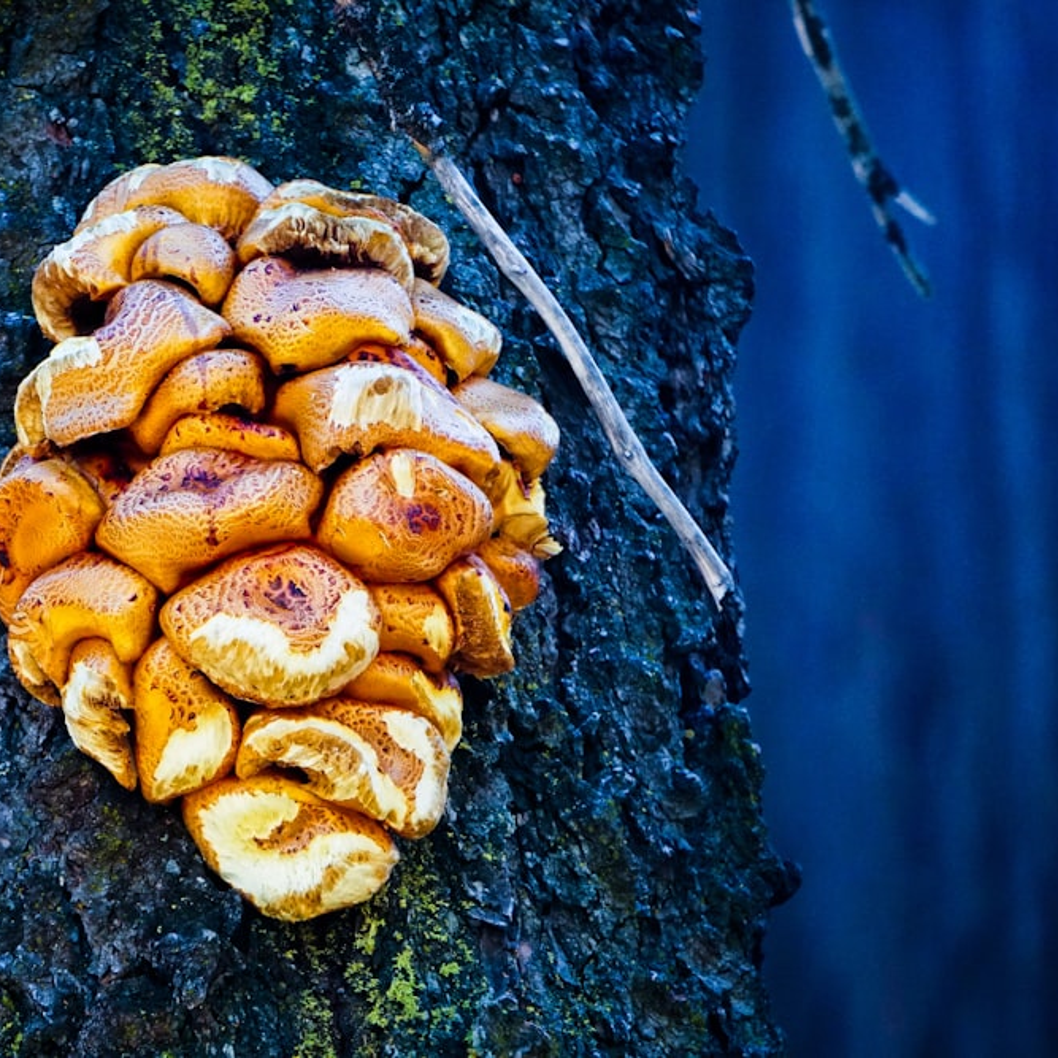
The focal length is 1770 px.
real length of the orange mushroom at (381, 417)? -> 5.3 cm
